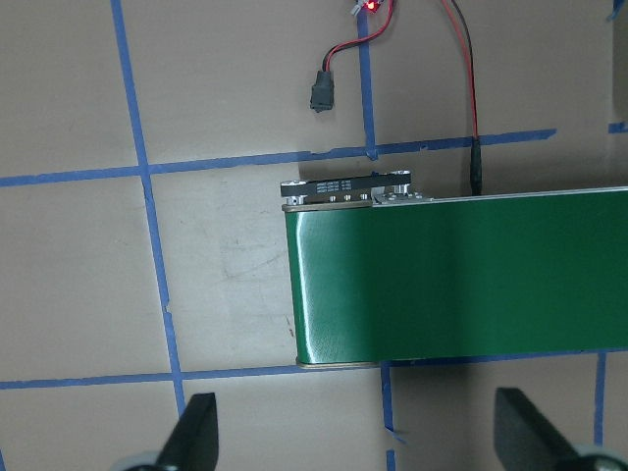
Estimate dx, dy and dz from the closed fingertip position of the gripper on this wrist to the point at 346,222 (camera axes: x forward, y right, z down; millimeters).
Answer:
(249, 15, -71)

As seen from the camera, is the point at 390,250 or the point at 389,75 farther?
the point at 389,75

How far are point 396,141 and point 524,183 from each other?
139 millimetres

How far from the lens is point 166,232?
0.493 metres

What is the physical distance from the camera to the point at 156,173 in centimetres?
48.0

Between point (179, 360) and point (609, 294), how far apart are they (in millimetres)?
450

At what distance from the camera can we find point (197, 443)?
0.124 metres

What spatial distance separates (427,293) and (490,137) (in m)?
0.174

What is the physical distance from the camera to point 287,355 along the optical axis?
0.520m

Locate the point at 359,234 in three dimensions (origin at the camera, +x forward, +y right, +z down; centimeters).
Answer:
(41.1, 3.9, -0.3)

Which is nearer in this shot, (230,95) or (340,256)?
(340,256)

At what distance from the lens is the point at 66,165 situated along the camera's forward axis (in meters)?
0.481

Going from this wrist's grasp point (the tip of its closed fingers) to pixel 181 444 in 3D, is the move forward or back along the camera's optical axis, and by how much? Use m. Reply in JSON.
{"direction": "back", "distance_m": 0.046}

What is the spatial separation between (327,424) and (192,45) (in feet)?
1.445

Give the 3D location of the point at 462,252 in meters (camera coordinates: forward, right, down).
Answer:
(0.411, 0.132, 0.014)

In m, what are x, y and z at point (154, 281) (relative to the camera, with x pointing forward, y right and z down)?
(0.506, -0.180, 0.049)

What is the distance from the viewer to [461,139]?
46.1 cm

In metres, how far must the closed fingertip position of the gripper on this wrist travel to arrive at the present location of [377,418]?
0.406

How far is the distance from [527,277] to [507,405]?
31.0cm

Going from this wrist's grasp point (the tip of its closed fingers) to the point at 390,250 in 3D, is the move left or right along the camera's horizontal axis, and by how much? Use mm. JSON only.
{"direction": "right", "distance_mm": 54}

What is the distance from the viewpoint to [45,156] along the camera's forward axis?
1.574ft

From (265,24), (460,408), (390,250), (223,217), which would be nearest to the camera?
(390,250)

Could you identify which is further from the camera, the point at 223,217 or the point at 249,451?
the point at 249,451

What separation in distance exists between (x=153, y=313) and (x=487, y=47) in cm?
44.8

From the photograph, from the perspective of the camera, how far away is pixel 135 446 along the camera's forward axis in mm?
552

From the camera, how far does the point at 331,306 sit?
42.6 cm

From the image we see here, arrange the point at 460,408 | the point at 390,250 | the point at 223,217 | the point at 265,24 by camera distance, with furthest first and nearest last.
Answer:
the point at 460,408 → the point at 223,217 → the point at 265,24 → the point at 390,250
